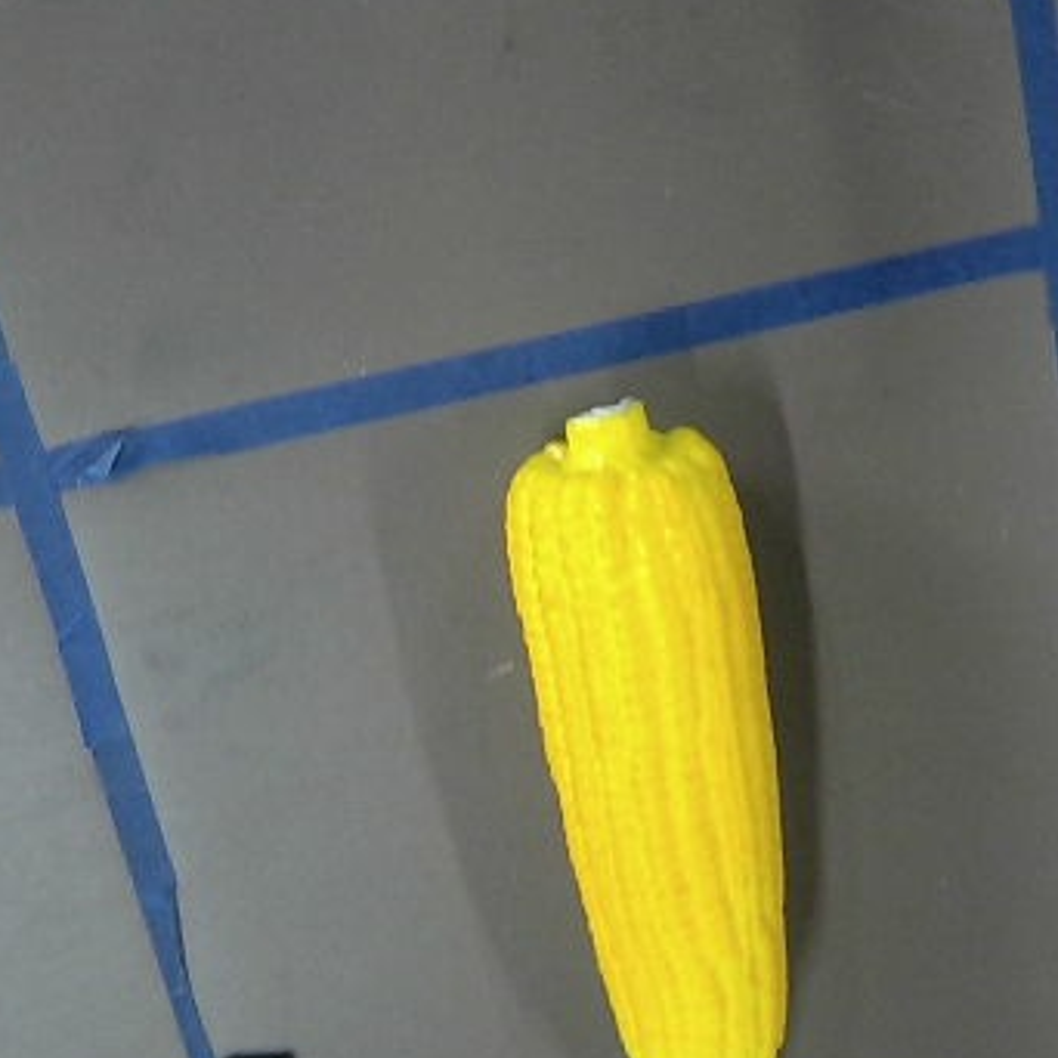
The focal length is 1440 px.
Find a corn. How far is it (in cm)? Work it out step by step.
Location: (648, 799)
Edges: (562, 812), (777, 769)
Span in the image = sqrt((777 - 562)**2 + (812 - 769)**2) = 219 px
Physical span ~ 4.8 cm
Distance = focal length * physical span / span in the image = 1440 * 4.8 / 219 = 31.6 cm
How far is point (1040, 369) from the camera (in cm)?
33.1
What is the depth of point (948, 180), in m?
0.318
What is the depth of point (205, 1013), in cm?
34.8
